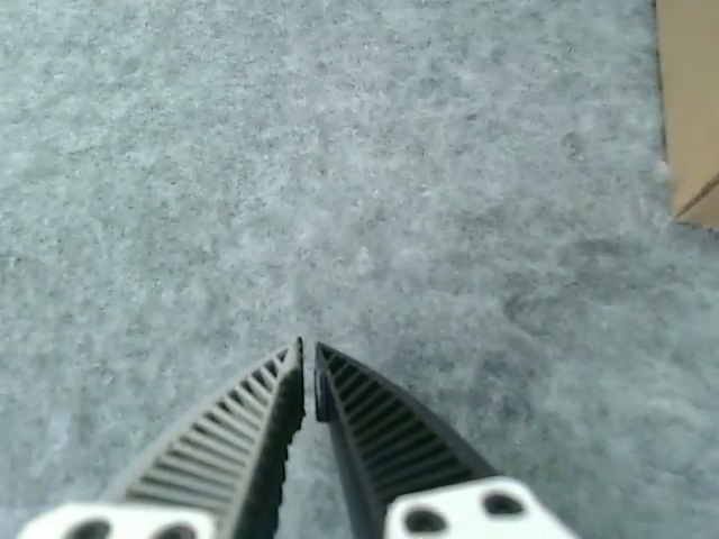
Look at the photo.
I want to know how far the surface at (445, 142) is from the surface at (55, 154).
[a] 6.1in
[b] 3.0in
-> [a] 6.1in
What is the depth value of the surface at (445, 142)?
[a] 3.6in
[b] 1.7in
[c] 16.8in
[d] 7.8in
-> [d] 7.8in
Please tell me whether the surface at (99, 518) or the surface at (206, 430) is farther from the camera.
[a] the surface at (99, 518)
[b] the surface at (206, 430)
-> [b] the surface at (206, 430)
